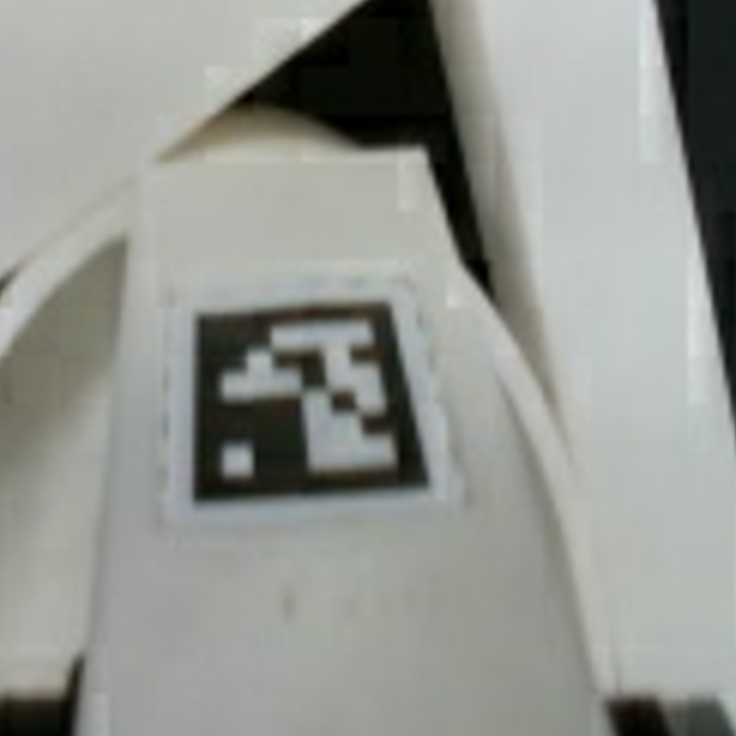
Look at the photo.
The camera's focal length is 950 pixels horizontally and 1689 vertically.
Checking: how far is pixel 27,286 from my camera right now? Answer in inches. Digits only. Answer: 4.4
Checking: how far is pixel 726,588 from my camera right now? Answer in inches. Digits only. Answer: 5.2
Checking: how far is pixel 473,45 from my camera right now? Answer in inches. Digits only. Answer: 4.8
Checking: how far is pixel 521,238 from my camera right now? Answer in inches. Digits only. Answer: 4.8
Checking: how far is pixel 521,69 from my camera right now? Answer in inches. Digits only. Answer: 4.6
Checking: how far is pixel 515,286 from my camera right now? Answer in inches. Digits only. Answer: 5.1
